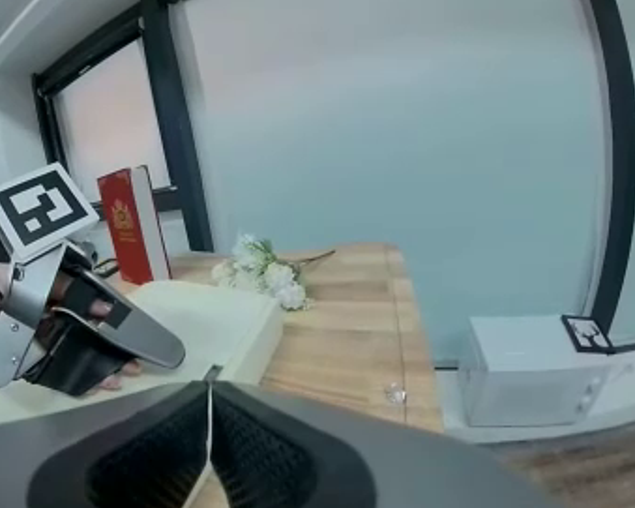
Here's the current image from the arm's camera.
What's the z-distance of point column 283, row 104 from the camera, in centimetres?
96.0cm
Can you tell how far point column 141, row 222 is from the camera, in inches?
19.2in
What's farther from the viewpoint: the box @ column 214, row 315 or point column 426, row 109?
Point column 426, row 109
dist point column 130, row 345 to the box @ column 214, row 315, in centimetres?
15.5cm
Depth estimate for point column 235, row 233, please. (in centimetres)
114.9cm
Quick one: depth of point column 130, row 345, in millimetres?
161mm
